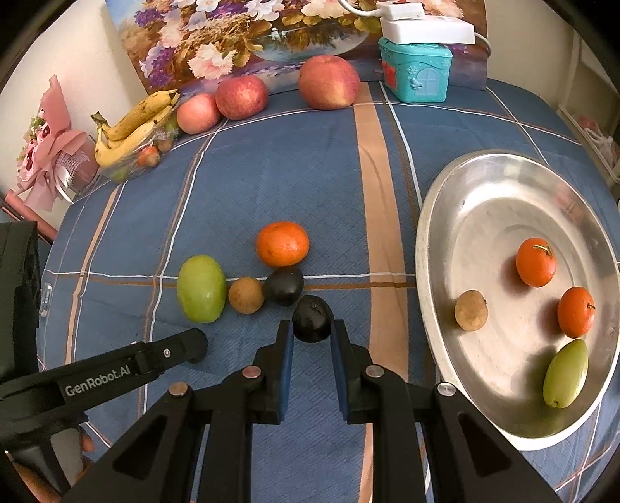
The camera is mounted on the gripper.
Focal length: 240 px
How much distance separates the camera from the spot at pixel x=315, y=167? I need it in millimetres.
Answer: 205 millimetres
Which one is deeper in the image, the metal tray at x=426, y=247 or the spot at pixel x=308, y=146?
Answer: The spot at pixel x=308, y=146
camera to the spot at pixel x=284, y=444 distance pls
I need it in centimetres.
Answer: 12.5 centimetres
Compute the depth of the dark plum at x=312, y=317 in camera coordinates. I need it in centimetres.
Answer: 12.3 centimetres
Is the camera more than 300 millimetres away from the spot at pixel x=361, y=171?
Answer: No
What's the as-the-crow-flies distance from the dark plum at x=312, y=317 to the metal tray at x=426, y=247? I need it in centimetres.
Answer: 7.6 centimetres
